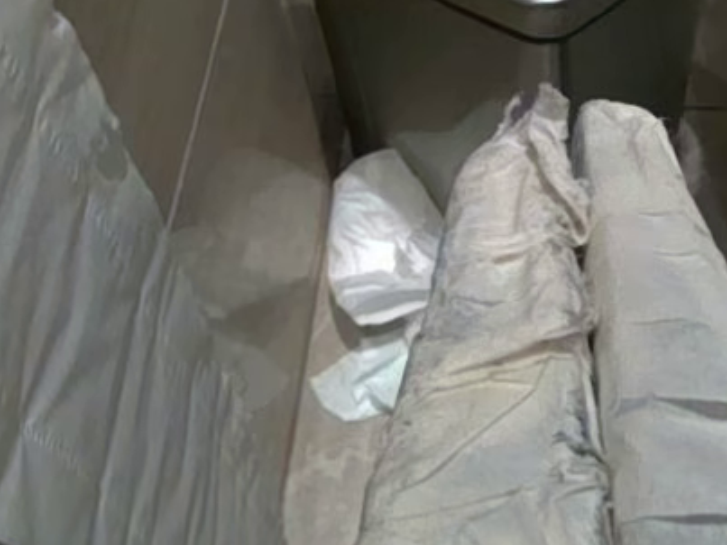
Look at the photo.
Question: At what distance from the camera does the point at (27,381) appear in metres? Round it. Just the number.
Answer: 0.26

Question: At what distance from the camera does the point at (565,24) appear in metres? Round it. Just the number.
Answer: 0.61

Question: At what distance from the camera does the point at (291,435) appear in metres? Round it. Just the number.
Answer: 0.81

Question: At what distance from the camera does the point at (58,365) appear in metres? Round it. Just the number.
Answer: 0.27

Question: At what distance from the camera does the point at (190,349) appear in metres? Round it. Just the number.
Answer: 0.38

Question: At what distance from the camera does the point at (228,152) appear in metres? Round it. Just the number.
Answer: 0.65

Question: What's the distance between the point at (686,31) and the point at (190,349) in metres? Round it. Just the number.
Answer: 0.47

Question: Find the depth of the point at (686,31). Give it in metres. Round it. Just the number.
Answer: 0.73

